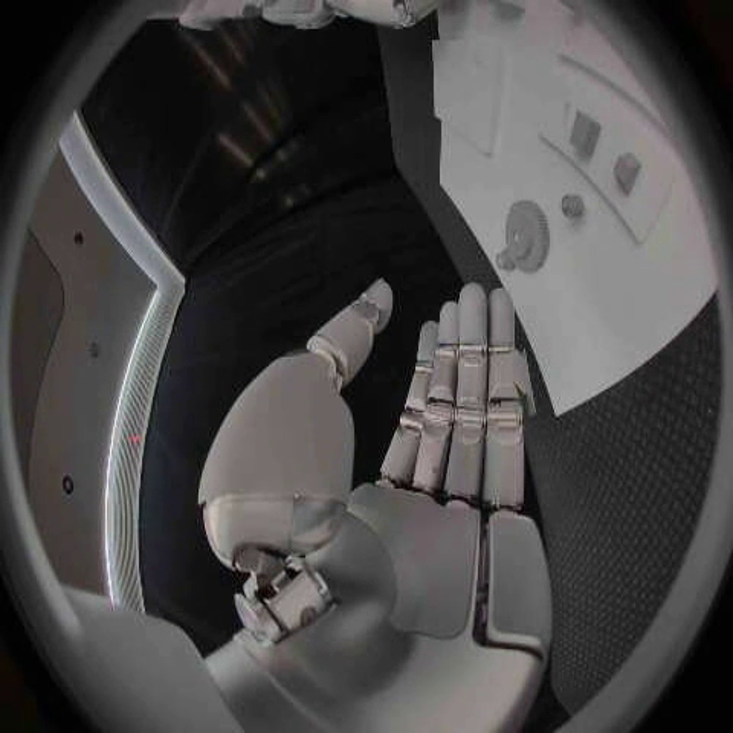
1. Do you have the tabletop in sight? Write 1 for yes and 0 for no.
1
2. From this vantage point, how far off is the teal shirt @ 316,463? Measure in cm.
This image doesn't seem to have a teal shirt in it.
